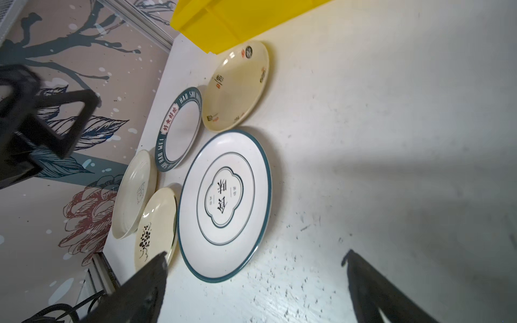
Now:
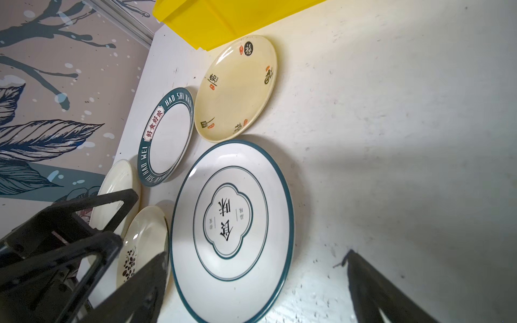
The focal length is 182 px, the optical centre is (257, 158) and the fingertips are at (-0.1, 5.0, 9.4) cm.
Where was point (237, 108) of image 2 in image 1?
[236, 104]
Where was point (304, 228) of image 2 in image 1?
[281, 201]
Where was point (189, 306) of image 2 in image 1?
[190, 264]
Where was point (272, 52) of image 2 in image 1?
[266, 55]
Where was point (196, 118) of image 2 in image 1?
[203, 113]
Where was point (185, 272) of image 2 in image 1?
[188, 239]
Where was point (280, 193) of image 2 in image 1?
[263, 172]
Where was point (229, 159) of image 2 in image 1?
[228, 146]
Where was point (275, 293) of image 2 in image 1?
[253, 249]
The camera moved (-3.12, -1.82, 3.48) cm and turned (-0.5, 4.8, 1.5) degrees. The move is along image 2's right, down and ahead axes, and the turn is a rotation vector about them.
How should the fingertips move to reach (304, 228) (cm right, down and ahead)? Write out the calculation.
Match in image 1: (281, 201)
Lens distortion: small
Corrected for the turn = (281, 201) rotated by (0.5, -4.8, -1.5) degrees = (267, 199)
Shift in x = 267 - 304 = -37 px
Pixels from centre = 267 - 257 = 10 px
Depth = (focal length * move right - pixels from centre * move ahead) / shift = (182 * (-3.12) - 10 * 3.48) / (-37) = (-567.84 - 34.8) / (-37) = -602.64 / (-37) = 16.3 cm
Right of the camera ≈ 4.2 cm
Down from the camera ≈ 5.9 cm
Offset = (right, down, depth) - fingertips = (4.2, 5.9, 16.3) - (-0.1, 5.0, 9.4) = (4.3, 0.9, 6.9) cm
Between the fingers? no
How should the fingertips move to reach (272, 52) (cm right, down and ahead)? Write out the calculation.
Match in image 1: (266, 55)
Lens distortion: small
Corrected for the turn = (266, 55) rotated by (0.5, -4.8, -1.5) degrees = (248, 53)
Shift in x = 248 - 272 = -24 px
Pixels from centre = 248 - 257 = -9 px
Depth = (focal length * move right - pixels from centre * move ahead) / shift = (182 * (-3.12) - (-9) * 3.48) / (-24) = (-567.84 - (-31.32)) / (-24) = -536.52 / (-24) = 22.4 cm
Right of the camera ≈ 1.8 cm
Down from the camera ≈ -12.2 cm
Offset = (right, down, depth) - fingertips = (1.8, -12.2, 22.4) - (-0.1, 5.0, 9.4) = (1.9, -17.2, 13.0) cm
Between the fingers? no
